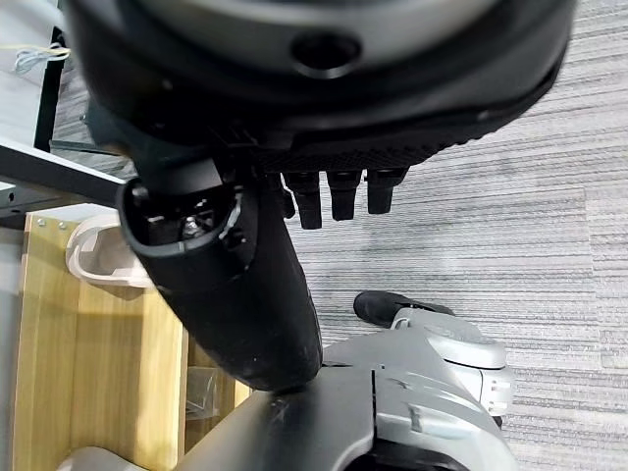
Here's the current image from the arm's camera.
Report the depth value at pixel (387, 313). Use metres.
0.555
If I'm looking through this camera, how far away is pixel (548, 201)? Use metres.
0.516
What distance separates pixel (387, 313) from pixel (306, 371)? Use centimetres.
48.9
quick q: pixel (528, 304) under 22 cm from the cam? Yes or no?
No
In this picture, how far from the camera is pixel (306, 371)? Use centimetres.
9.5
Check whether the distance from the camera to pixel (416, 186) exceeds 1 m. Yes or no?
No
